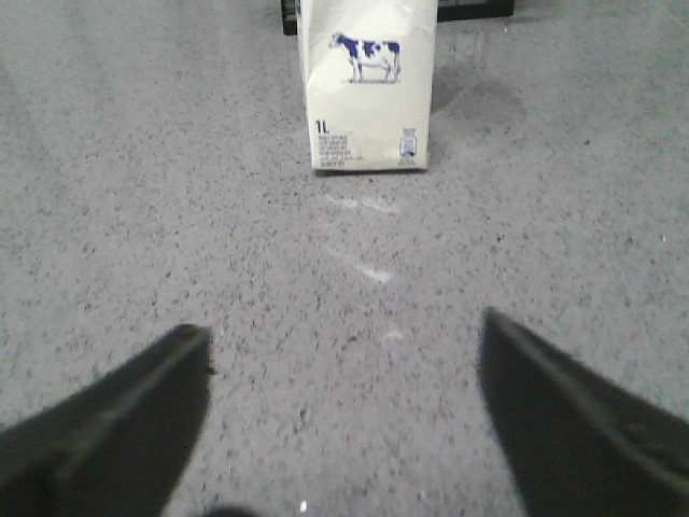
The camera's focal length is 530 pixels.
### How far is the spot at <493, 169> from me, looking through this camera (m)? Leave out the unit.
0.337

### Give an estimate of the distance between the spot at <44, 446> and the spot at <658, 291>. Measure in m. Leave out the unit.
0.268

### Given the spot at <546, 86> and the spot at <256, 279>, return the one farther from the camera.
spot at <546, 86>

